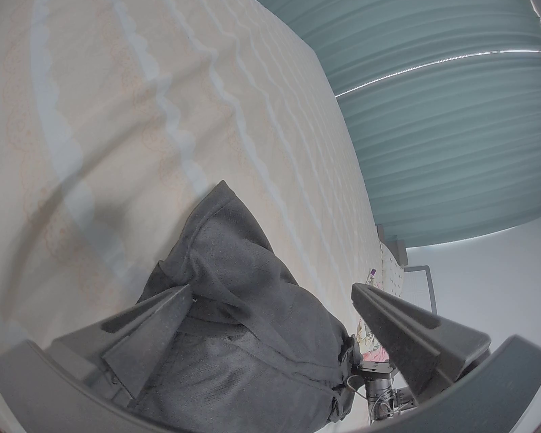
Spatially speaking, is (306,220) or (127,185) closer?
(127,185)

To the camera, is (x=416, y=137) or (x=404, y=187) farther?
(x=404, y=187)

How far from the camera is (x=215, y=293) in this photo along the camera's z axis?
114 millimetres

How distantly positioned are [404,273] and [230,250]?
195.0 centimetres

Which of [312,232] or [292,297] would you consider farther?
[312,232]

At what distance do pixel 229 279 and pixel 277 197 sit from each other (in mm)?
118

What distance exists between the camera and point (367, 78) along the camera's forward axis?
3.362ft

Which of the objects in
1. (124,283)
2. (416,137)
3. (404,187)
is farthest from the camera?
(404,187)

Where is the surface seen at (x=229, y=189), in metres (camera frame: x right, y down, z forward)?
(-0.035, -0.023, 0.146)

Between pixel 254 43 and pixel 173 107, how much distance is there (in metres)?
0.265

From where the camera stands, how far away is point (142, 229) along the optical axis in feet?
0.300

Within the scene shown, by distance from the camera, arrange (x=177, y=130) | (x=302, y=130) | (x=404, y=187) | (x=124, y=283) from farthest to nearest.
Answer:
1. (x=404, y=187)
2. (x=302, y=130)
3. (x=177, y=130)
4. (x=124, y=283)

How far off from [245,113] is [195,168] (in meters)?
0.105

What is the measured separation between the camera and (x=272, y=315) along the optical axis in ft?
0.521

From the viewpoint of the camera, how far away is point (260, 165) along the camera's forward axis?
0.195 meters

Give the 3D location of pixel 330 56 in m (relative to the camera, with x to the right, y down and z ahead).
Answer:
(0.495, -1.288, 1.042)

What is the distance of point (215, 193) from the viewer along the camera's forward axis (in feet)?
0.439

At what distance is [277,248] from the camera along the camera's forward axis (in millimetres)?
202

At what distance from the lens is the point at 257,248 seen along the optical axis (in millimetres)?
151

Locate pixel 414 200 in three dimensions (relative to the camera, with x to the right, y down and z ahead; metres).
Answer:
(1.388, -0.133, 1.404)

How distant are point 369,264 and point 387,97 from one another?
4.187ft

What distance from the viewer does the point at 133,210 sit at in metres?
0.088

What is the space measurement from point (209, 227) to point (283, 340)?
13.3 cm
